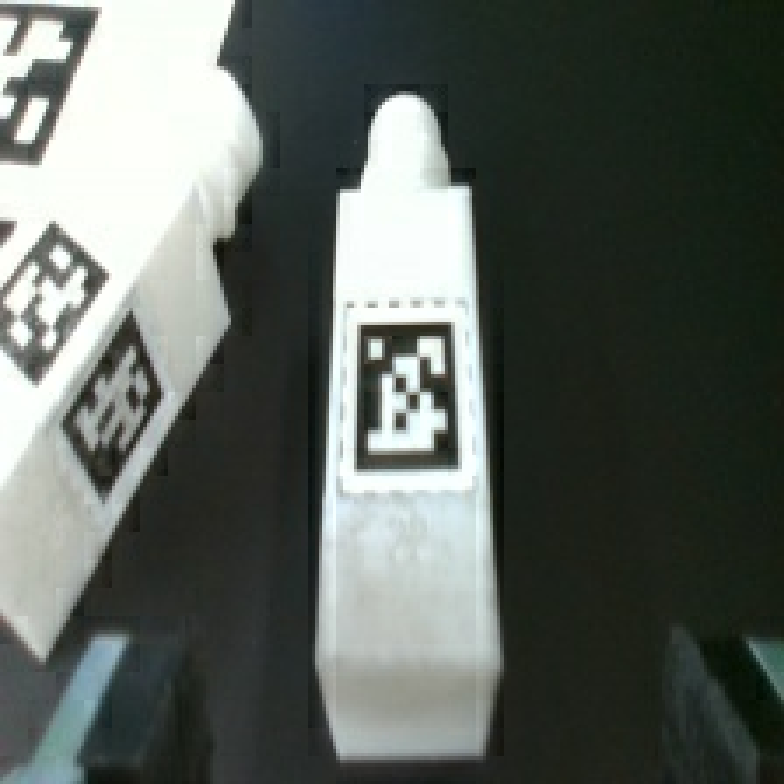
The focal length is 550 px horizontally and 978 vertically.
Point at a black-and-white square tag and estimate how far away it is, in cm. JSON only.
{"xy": [106, 421], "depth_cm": 12.4}
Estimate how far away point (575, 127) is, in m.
0.178
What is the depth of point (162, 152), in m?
0.135
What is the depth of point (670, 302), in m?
0.152
